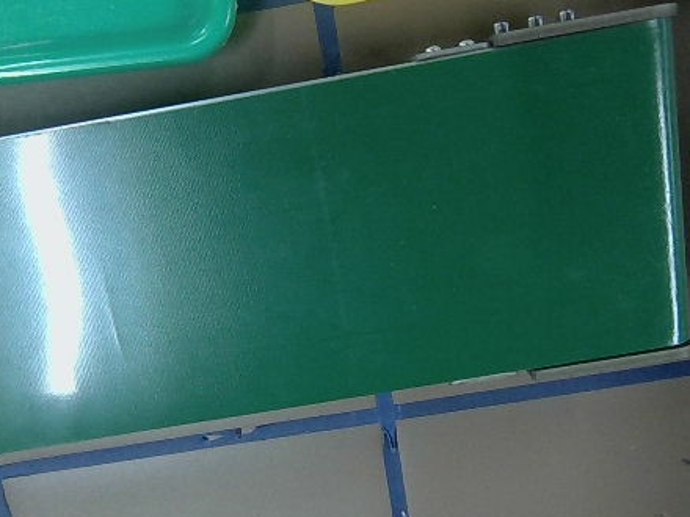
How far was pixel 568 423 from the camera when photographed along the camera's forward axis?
0.43m

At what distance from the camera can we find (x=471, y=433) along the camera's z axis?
16.89 inches

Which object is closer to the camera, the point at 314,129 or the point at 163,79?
the point at 314,129

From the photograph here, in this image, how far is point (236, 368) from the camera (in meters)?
0.35

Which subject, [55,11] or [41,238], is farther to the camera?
[55,11]

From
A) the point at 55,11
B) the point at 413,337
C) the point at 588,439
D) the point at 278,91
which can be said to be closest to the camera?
the point at 278,91

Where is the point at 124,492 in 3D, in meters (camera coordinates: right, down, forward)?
(-0.134, 0.143, 0.437)

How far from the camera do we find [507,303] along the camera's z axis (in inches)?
13.37

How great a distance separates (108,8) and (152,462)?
0.26 meters

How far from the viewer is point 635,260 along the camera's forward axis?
0.34 metres

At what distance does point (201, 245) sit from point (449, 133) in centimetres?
12.2

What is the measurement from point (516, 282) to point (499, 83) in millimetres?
89

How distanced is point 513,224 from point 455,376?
0.252ft

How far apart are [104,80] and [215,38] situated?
0.07 meters

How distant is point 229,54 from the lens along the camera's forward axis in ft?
1.26

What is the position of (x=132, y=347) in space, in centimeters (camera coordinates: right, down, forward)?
(-10.1, 4.2, 34.5)

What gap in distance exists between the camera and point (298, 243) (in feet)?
1.10

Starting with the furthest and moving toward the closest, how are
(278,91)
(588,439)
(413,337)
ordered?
(588,439) → (413,337) → (278,91)

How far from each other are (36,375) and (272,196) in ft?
0.47

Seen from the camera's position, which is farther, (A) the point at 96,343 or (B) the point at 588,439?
(B) the point at 588,439

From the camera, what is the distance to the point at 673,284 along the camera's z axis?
0.34 metres

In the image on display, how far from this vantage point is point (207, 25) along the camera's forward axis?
1.174 feet

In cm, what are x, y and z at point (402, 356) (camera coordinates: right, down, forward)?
(2.7, 4.7, 34.4)
